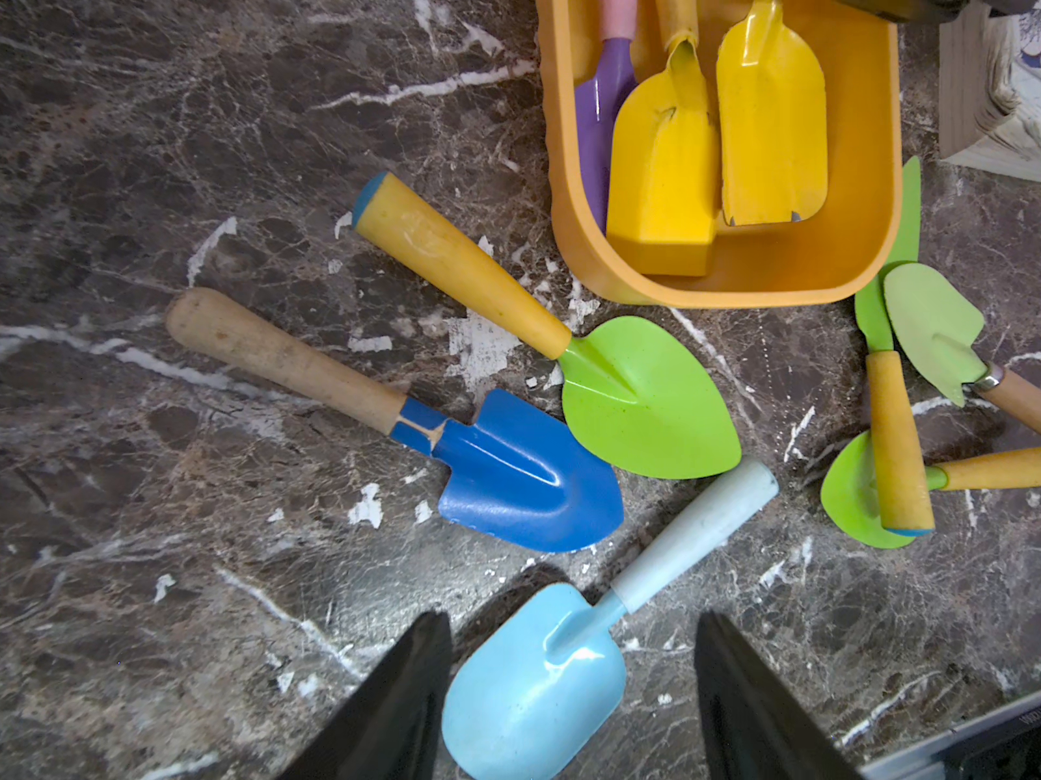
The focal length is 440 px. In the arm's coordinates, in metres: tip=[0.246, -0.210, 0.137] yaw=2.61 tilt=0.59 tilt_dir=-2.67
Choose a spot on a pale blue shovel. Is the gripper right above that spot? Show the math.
Pale blue shovel: at (544, 675)
Where the gripper would land: (489, 507)
Error right in the picture ≈ 0.028 m
Error up in the picture ≈ -0.082 m
Picture right, in the arm's axes = (cos(yaw), sin(yaw)) = (cos(2.61), sin(2.61)) = (-0.862, 0.507)
Picture up, in the arm's axes = (-sin(yaw), cos(yaw)) = (-0.507, -0.862)
Move = error right × picture right + error up × picture up = 0.028 × (-0.862, 0.507) + (-0.082) × (-0.507, -0.862) = (0.017, 0.085) m
Goal = tip + move = (0.246, -0.210) + (0.017, 0.085) = (0.263, -0.125) m
Length of the move = √(0.017² + 0.085²) = 0.087 m
Lined up (within 0.02 m)? 0.087 ≥ 0.02, so no
